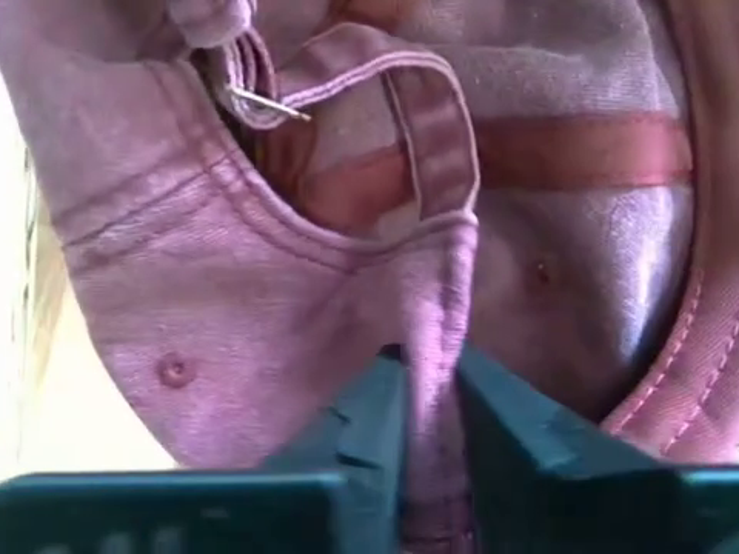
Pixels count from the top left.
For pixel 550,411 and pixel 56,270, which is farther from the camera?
pixel 56,270
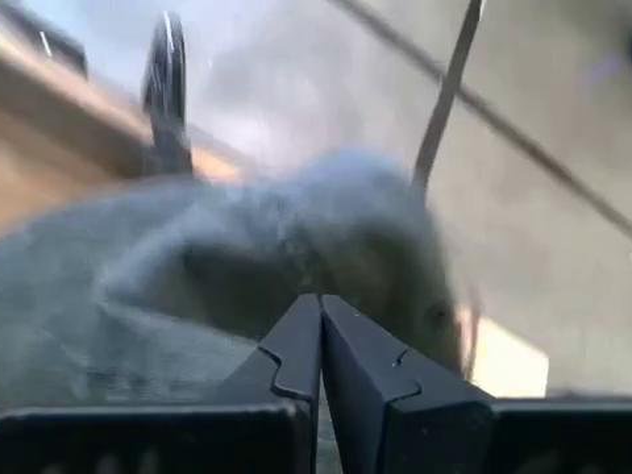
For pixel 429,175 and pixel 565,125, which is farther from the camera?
pixel 565,125
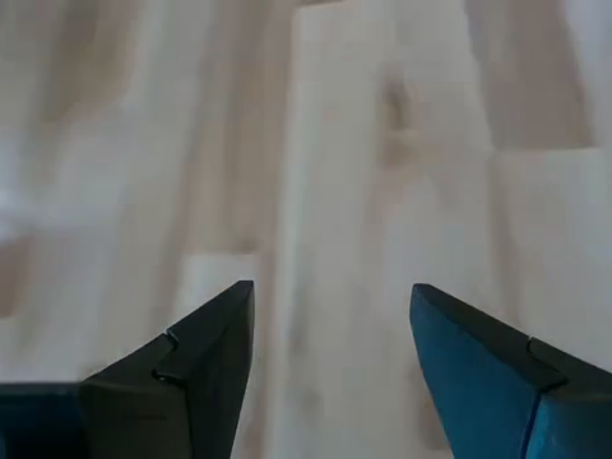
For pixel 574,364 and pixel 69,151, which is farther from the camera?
pixel 69,151
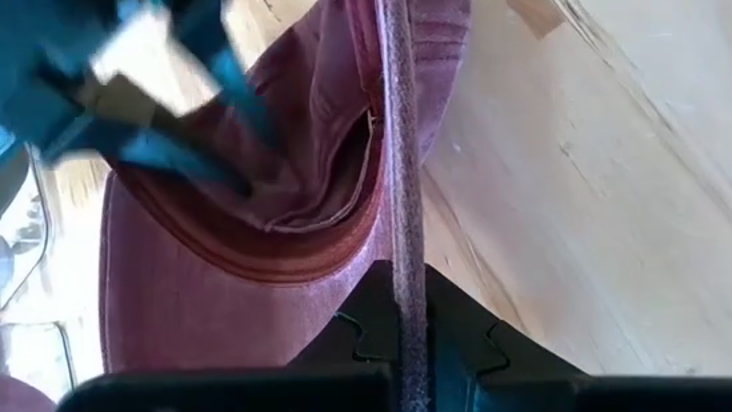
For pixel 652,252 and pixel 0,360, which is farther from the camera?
pixel 0,360
